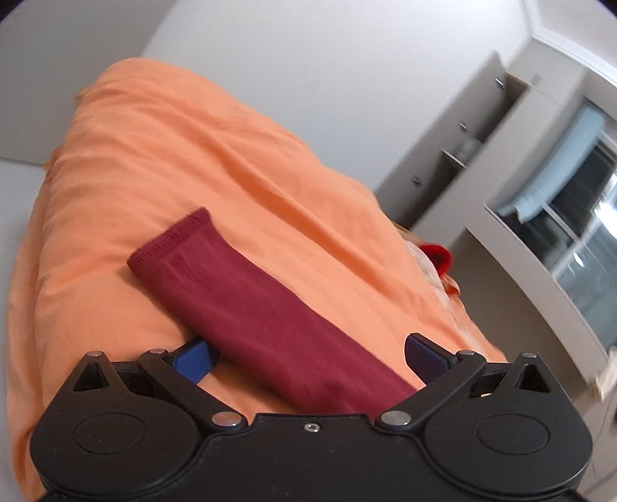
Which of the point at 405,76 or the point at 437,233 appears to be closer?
the point at 405,76

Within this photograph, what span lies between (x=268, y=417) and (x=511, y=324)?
7.552 feet

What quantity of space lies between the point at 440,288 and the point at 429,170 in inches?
55.01

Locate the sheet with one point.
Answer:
(162,174)

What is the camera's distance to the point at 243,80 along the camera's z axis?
1.001m

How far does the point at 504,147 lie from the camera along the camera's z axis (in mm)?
1508

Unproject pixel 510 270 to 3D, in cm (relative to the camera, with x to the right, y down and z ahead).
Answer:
(116.4, 3.1, 145.8)

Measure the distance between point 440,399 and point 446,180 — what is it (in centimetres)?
238.2

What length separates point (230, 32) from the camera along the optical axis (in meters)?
0.803

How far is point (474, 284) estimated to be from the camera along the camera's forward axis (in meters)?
2.010

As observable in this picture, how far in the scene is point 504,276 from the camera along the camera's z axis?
1856mm

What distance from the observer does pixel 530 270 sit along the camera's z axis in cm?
137.5

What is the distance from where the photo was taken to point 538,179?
64.68 inches

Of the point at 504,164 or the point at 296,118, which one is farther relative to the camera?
the point at 504,164

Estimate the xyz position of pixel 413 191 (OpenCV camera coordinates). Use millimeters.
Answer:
(720, -553, 2033)

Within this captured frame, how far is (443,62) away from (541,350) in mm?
2076

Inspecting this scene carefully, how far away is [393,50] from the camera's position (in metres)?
1.145
